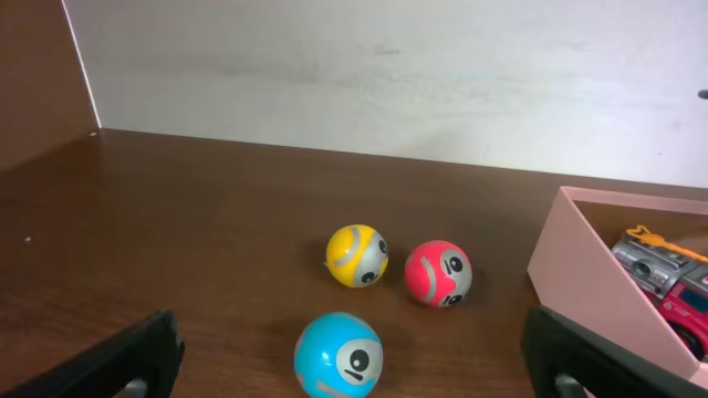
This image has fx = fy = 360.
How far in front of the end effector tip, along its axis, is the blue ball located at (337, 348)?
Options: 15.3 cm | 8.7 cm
8.7 cm
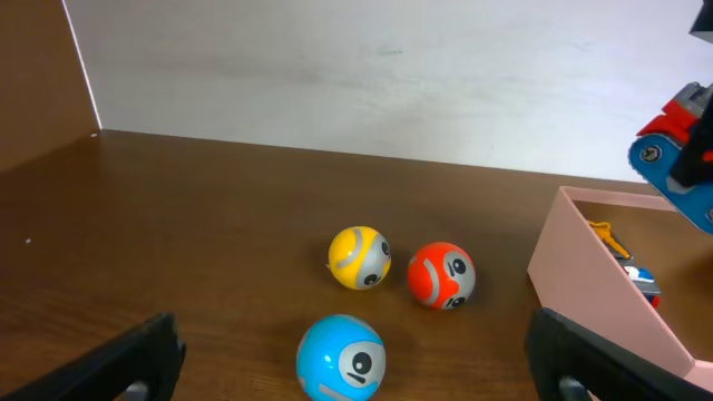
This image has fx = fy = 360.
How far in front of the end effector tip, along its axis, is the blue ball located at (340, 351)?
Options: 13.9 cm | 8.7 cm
8.7 cm
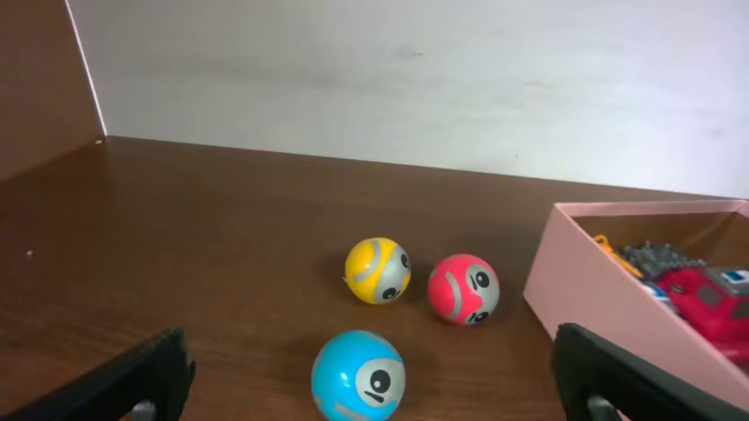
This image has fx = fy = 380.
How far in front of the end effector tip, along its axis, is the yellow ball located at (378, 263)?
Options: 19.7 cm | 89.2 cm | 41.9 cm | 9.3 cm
19.7 cm
